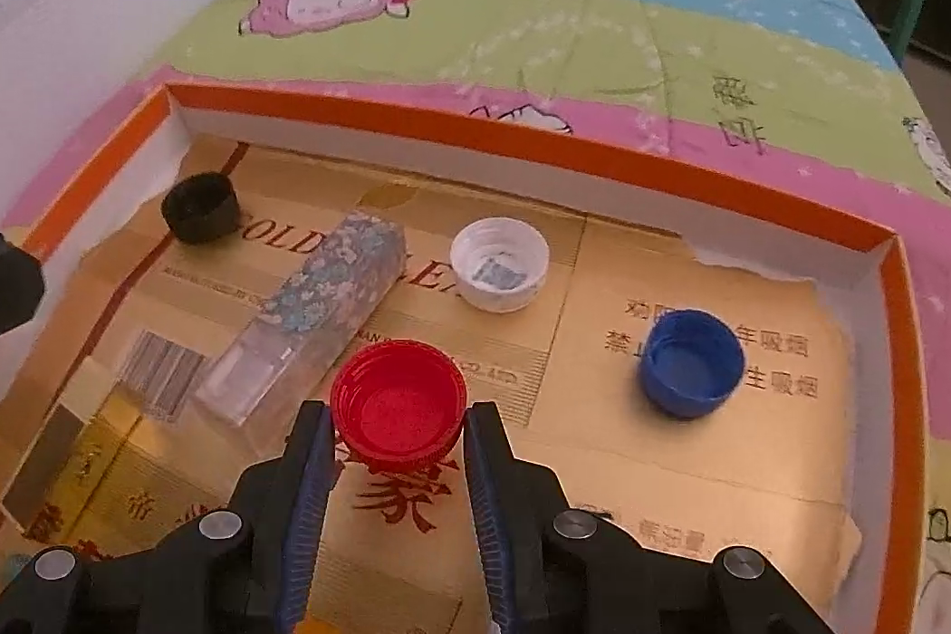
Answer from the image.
Edge to edge, how wide is the red cap at (400, 398), in metres?
Answer:
0.030
For this image, determine the depth of the red cap at (400, 398). (in metres)
Answer:
0.129
